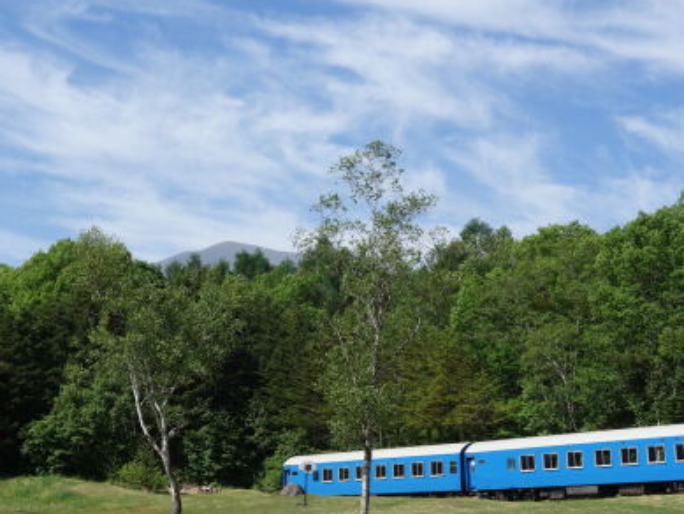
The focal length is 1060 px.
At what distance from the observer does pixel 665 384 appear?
78.7 meters

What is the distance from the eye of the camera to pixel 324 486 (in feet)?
245

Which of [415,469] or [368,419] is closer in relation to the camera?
[368,419]

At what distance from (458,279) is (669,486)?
21900 mm

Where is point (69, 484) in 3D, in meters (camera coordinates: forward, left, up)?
(76.44, 19.93, -16.68)

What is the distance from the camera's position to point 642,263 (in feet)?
267

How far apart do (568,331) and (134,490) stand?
3397 cm

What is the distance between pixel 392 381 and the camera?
46.7 m

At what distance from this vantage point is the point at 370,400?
40.3 metres

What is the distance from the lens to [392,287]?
138 ft

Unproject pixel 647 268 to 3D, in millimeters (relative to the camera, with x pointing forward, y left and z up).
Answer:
(81560, -22834, -886)

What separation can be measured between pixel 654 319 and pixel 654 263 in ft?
14.8

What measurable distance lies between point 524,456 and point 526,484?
63.5 inches

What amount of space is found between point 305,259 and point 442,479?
2884cm

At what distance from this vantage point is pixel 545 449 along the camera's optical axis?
61858 millimetres

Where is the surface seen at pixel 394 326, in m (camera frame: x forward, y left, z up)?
(43.48, -2.13, -2.83)

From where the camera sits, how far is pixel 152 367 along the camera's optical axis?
54377mm

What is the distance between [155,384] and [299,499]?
16.9 m

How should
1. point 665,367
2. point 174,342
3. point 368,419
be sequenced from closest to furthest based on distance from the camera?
1. point 368,419
2. point 174,342
3. point 665,367

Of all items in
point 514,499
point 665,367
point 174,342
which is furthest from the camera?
point 665,367

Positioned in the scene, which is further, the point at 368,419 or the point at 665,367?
the point at 665,367

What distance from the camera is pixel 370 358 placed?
1642 inches

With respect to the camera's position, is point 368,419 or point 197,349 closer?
point 368,419
